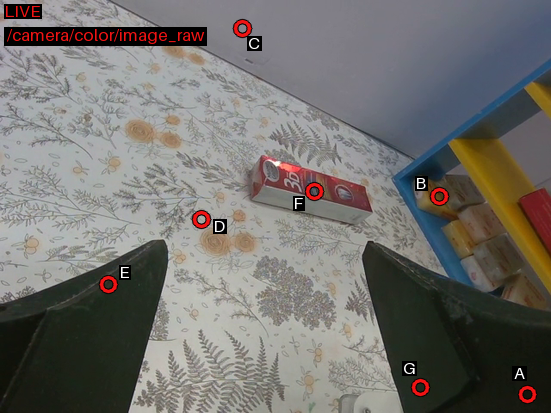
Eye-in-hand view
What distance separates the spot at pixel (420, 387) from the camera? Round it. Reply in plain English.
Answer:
Somewhere near 4 in.
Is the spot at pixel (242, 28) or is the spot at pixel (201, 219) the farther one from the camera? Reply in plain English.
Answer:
The spot at pixel (242, 28) is further away.
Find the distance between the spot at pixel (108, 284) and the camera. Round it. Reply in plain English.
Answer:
Depth: 4 in.
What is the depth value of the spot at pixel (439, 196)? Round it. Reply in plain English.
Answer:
Looks like 26 in.
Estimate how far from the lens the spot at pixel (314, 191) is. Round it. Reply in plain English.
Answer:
The camera is 20 in from the spot at pixel (314, 191).
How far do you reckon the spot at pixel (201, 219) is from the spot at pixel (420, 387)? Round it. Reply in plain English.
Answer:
I'd say 14 in.
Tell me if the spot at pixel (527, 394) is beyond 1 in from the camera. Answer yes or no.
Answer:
yes
